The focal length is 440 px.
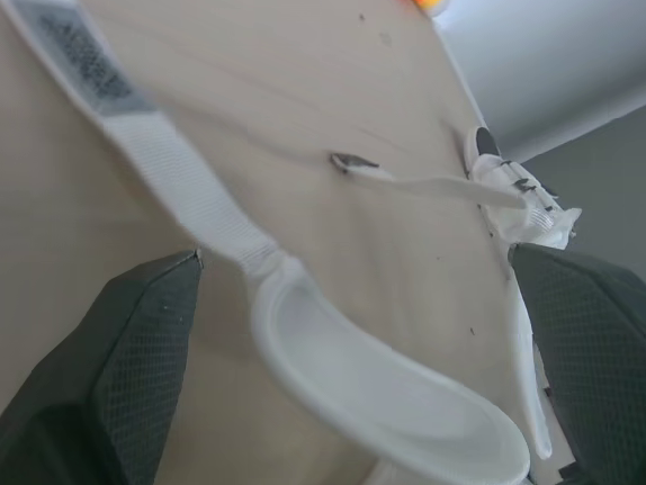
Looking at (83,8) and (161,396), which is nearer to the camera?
(161,396)

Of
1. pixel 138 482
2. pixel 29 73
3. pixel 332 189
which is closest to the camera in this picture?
pixel 138 482

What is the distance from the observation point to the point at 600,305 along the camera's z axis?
0.231 ft

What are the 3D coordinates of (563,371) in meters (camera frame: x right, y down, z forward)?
(0.044, 0.024, 0.081)

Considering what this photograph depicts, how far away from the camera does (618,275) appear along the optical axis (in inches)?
2.91

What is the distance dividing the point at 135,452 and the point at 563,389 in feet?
0.243

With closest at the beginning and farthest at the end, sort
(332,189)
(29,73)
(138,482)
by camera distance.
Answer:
(138,482) < (29,73) < (332,189)

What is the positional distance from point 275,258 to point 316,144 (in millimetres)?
111

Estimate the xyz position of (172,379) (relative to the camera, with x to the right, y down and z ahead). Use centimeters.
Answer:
(-2.7, 2.5, 8.0)

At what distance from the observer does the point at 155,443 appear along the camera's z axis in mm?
73

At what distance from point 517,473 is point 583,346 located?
0.155ft

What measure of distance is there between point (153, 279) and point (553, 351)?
2.97 inches

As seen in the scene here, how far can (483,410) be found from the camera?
0.412ft

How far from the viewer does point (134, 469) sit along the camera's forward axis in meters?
0.065

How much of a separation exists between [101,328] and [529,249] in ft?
0.276

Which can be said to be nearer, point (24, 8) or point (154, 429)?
point (154, 429)

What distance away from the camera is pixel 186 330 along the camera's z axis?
89mm

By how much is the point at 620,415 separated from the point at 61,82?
14.2 cm

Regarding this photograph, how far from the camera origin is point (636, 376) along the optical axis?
0.063 m

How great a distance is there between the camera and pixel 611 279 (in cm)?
7.2

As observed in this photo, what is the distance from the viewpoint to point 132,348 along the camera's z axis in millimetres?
66

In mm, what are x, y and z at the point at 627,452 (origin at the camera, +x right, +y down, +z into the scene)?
(45, 31, 64)

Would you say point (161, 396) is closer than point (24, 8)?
Yes
